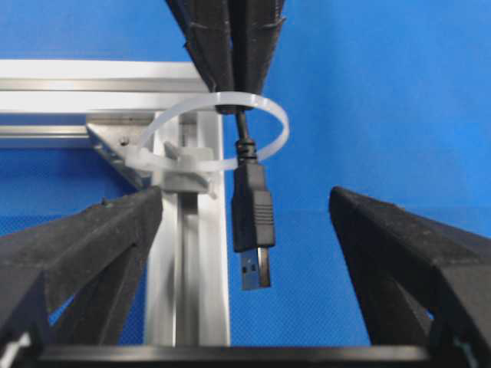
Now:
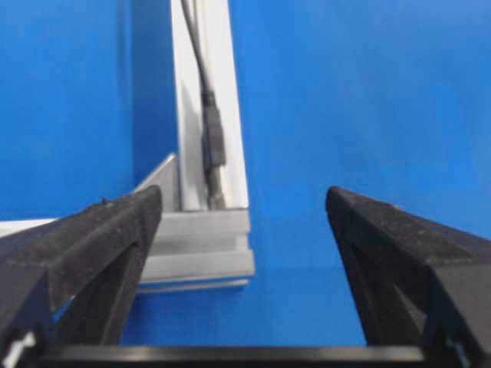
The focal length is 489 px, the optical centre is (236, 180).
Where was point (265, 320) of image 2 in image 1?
out of view
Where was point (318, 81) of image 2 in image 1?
out of view
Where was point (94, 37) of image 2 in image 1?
out of view
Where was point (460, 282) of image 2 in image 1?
on the gripper
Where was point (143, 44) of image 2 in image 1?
out of view
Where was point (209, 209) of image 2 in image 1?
out of view
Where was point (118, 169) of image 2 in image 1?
out of view
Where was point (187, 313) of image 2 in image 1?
out of view
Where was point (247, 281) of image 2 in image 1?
out of view
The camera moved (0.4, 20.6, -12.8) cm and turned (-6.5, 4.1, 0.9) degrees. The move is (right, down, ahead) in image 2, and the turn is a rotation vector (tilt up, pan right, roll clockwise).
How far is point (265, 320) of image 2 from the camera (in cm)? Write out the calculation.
Match in image 1: out of view, so can't triangulate
Estimated depth ~ 23.1 cm
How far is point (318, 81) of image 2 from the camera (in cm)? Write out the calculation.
Match in image 1: out of view, so can't triangulate
Estimated depth ~ 28.9 cm
